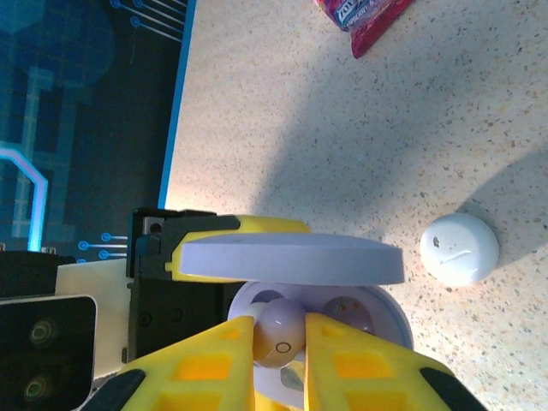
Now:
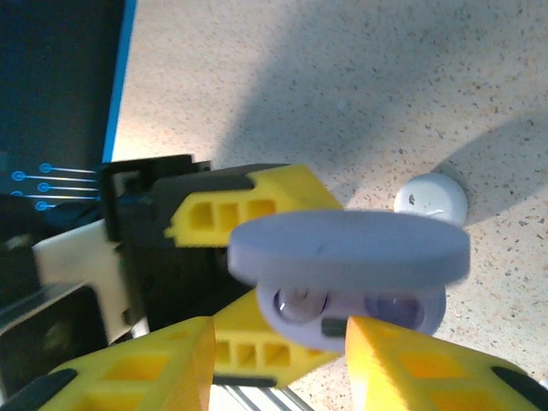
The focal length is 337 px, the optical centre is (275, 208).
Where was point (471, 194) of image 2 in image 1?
[501, 232]
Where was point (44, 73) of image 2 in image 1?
[108, 155]
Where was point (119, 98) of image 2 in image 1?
[169, 171]
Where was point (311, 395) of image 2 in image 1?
out of view
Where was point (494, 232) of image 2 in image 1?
[533, 271]
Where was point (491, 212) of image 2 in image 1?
[526, 250]
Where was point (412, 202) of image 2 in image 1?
[436, 244]
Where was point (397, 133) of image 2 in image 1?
[416, 177]
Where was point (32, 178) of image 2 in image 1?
[95, 247]
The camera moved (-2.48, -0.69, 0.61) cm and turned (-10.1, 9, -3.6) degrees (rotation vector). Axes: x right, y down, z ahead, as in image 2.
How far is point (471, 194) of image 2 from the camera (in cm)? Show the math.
In image 1: (501, 232)
Lens distortion: small
Without the rotation = (501, 232) rotated by (10.1, -9, 3.6) degrees = (431, 184)
Shift in x = 431 - 471 = -40 px
Pixels from centre = 431 - 275 = 156 px
Depth = (focal length · move right - pixels from centre · move ahead) / shift = (337 · (-2.48) - 156 · 0.61) / (-40) = (-835.76 - 95.16) / (-40) = -930.92 / (-40) = 23.3 cm
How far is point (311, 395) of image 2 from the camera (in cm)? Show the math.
In image 1: out of view, so can't triangulate
Depth ≈ 32.4 cm
